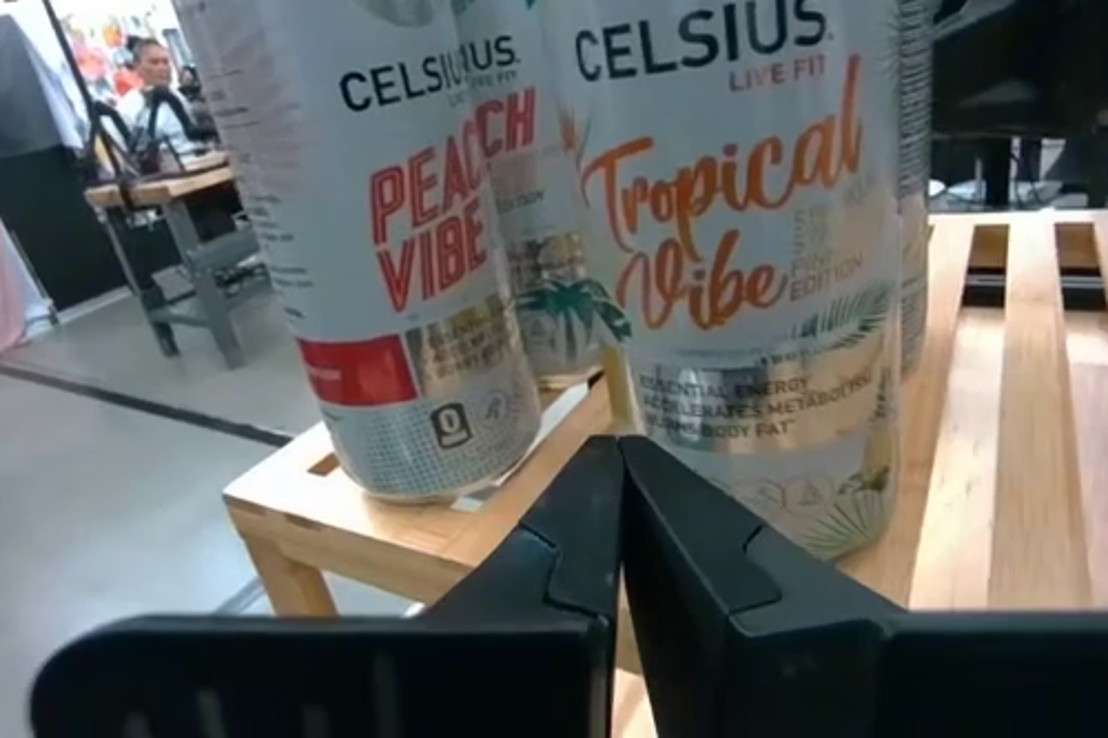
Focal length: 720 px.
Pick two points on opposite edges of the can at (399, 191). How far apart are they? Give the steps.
Actual span ≈ 5.2 cm
Opposite edges: (257, 233), (484, 167)
Apparent span = √((484 - 257)² + (233 - 167)²) = 236 px
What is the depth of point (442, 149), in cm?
15.1
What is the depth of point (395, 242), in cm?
15.1
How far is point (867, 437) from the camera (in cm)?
12.7
